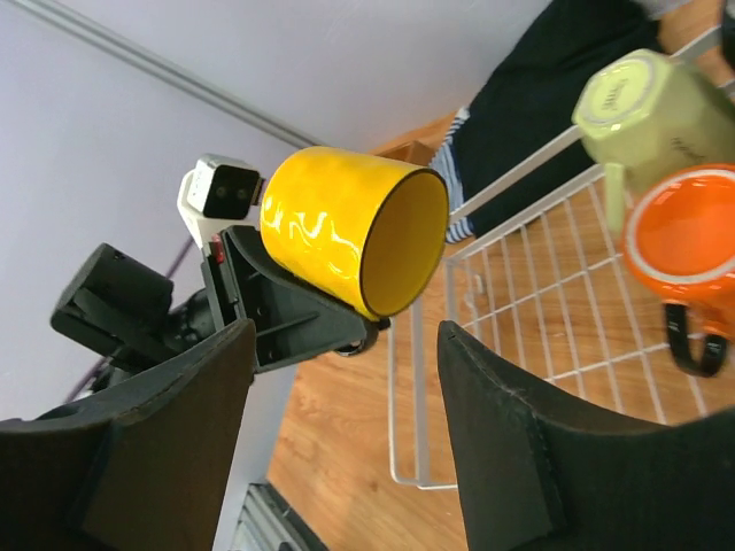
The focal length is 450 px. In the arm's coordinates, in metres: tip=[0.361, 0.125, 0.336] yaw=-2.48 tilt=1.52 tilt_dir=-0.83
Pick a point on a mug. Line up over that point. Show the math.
Mug: pixel (356, 223)
Going straight down, the gripper lands at: (723, 462)
Gap right in the image ≈ -0.025 m
Gap up in the image ≈ 0.078 m
Image right, in the arm's axes = (cos(yaw), sin(yaw)) = (cos(-2.48), sin(-2.48)) = (-0.789, -0.614)
Image up, in the arm's axes = (-sin(yaw), cos(yaw)) = (0.614, -0.789)
Move = gap right * image right + gap up * image up = -0.025 * (-0.789, -0.614) + 0.078 * (0.614, -0.789) = (0.068, -0.046) m
Goal = tip + move = (0.361, 0.125) + (0.068, -0.046) = (0.429, 0.079) m
Distance to move = sqrt(0.068^2 + (-0.046)^2) = 0.082 m
Lined up already (within 0.02 m)? 0.082 >= 0.02, so no
